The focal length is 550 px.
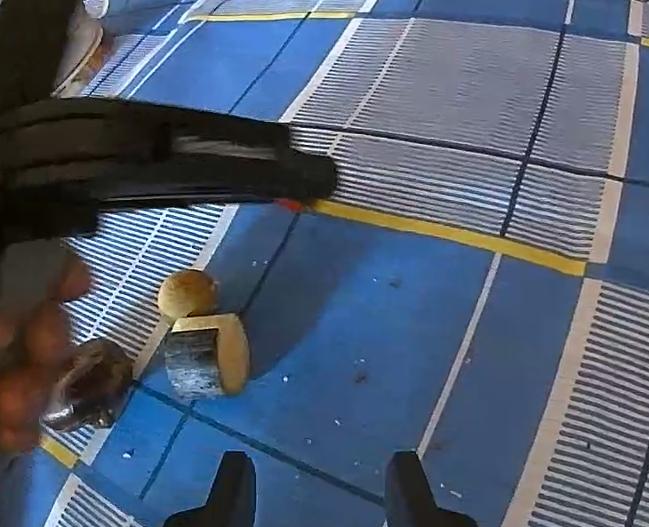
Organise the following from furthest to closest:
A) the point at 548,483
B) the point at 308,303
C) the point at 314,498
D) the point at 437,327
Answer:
1. the point at 308,303
2. the point at 437,327
3. the point at 314,498
4. the point at 548,483

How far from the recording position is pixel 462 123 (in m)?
0.253

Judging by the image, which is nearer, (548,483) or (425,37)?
(548,483)

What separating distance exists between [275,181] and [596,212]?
141 millimetres

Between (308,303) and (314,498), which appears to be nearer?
(314,498)

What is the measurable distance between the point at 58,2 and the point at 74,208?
52 millimetres

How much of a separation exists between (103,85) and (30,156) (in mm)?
350

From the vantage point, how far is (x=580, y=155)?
22.1cm

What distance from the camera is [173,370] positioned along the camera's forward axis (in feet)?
0.640

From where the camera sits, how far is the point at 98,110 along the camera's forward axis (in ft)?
0.352

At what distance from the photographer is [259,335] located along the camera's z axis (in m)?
0.224

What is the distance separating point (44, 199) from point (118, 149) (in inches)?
0.76

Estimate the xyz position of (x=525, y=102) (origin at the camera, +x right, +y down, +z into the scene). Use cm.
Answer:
(9.8, -8.1, 24.8)

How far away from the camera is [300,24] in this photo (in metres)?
0.350

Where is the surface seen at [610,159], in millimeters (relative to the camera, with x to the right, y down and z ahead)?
(125, -48, 215)

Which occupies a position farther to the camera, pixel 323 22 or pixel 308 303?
pixel 323 22

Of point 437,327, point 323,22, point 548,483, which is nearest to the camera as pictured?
point 548,483

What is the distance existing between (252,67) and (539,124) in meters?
0.185

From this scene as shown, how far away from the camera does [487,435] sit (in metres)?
0.173

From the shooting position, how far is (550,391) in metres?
0.174

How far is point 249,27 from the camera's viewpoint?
0.369 meters

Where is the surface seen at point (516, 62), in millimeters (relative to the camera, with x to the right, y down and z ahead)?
(101, -109, 265)

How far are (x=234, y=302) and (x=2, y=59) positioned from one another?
0.155 meters
